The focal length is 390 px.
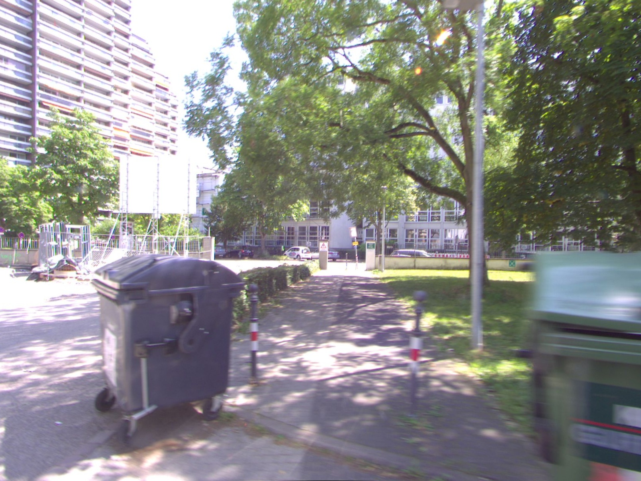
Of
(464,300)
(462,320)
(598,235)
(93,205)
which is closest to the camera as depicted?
(462,320)

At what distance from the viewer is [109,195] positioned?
1219 inches

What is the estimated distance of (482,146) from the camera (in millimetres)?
5142

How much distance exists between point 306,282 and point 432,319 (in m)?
8.28

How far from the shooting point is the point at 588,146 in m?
14.0

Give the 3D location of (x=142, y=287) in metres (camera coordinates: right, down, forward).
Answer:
(-1.33, 0.34, 2.97)

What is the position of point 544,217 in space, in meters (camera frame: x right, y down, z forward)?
(8.31, -0.81, 14.47)

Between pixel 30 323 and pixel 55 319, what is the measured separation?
531mm

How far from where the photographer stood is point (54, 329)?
739cm

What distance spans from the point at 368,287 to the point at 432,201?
7278 mm

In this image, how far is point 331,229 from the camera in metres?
52.5

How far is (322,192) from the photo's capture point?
1784 cm

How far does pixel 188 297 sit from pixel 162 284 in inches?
8.7

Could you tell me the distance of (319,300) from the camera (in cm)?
996

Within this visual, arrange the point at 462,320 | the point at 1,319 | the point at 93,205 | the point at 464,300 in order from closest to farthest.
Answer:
the point at 462,320
the point at 1,319
the point at 464,300
the point at 93,205

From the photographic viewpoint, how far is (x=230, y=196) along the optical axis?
43.1 m

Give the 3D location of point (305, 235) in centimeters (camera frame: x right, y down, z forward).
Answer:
(-208, -60, 5459)

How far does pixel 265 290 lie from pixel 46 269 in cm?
1314

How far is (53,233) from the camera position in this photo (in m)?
18.8

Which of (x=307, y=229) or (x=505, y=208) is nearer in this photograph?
(x=505, y=208)

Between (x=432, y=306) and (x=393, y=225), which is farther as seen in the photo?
(x=393, y=225)

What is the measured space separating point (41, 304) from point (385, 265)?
1849cm

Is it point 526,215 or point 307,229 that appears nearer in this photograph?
point 526,215
